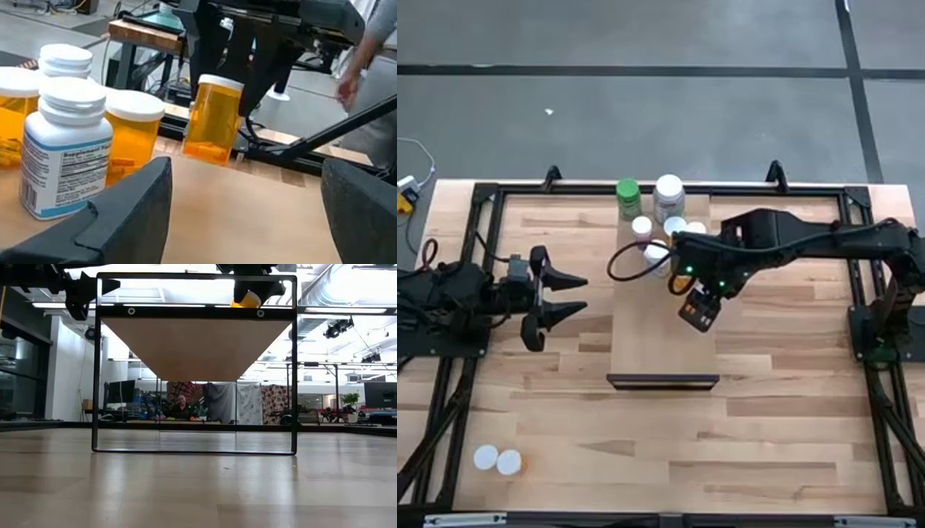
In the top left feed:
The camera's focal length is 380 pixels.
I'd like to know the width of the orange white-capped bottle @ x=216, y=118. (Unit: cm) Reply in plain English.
To grasp the orange white-capped bottle @ x=216, y=118, the gripper must open about 4 cm.
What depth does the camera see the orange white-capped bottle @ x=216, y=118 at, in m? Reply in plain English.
The distance from the camera to the orange white-capped bottle @ x=216, y=118 is 0.30 m.
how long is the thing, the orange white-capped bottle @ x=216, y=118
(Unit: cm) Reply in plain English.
End to end, the orange white-capped bottle @ x=216, y=118 spans about 7 cm.
